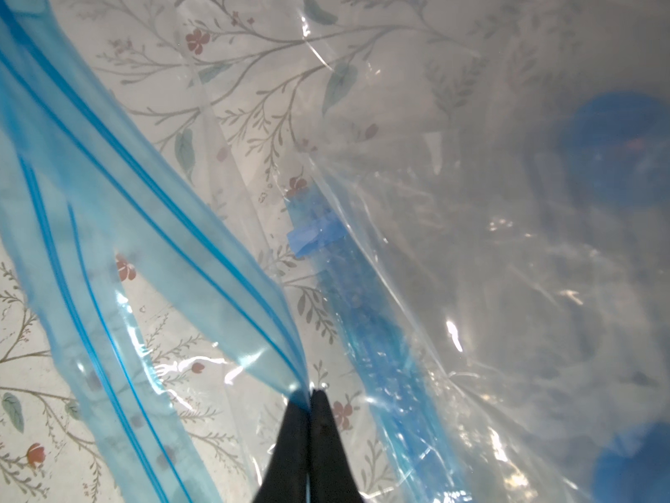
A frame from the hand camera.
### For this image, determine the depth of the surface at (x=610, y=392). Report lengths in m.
The camera is 0.149 metres from the surface at (x=610, y=392).

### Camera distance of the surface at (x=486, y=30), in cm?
That's 16.8 centimetres.

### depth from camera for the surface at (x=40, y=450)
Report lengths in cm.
About 14.5 centimetres from the camera.

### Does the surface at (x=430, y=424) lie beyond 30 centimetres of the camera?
no

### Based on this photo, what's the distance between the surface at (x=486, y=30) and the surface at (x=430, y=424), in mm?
Roughly 204 millimetres in a straight line.

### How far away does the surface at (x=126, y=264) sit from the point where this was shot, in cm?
Roughly 15.5 centimetres.

